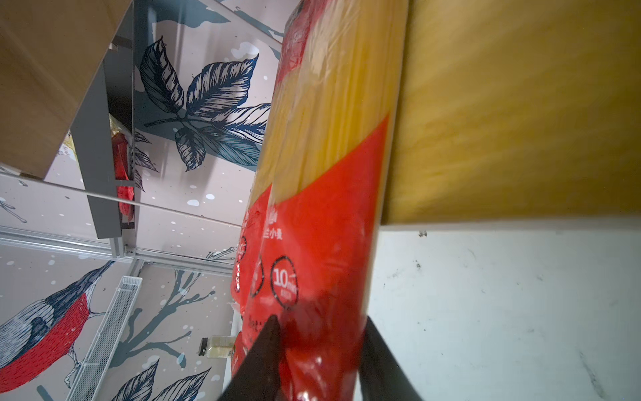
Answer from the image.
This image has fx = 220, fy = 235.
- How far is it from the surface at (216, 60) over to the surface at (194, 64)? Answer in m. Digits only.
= 0.040
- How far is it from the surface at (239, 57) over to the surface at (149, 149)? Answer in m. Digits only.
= 0.308
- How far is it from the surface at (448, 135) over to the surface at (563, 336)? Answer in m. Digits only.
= 0.174
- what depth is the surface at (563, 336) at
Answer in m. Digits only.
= 0.147
